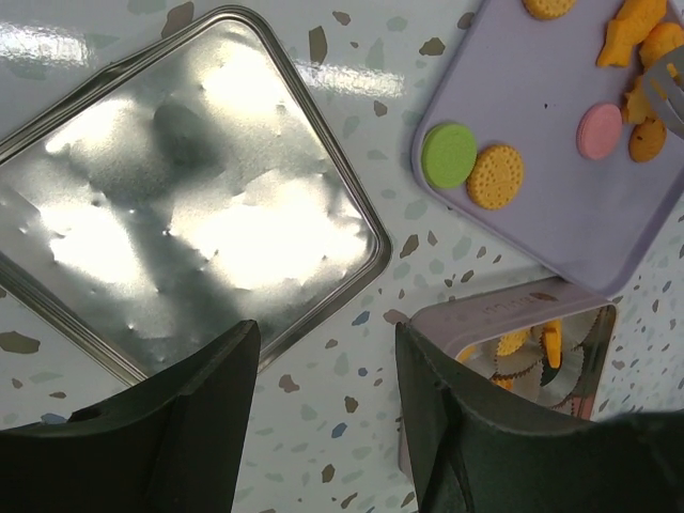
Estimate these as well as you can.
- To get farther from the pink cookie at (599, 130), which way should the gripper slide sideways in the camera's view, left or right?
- Left.
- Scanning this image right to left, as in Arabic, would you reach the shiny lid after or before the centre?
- After.
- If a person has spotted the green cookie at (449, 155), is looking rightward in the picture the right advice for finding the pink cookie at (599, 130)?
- Yes.
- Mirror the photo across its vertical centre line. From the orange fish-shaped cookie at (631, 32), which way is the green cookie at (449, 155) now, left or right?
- Right.
